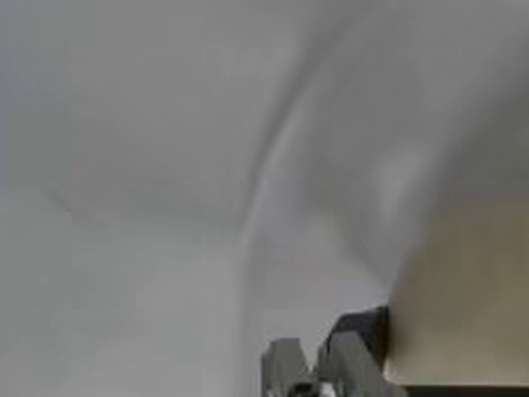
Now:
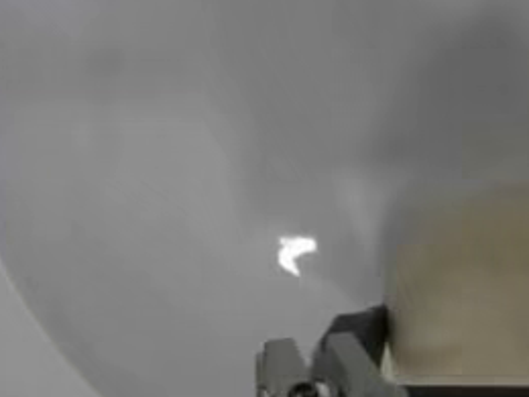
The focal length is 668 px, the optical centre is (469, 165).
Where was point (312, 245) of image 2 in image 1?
out of view
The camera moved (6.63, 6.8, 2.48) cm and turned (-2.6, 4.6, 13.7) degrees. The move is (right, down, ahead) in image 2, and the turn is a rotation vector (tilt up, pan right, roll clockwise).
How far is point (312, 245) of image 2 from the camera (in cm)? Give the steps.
In image 1: out of view, so can't triangulate
Estimated depth: about 23.6 cm
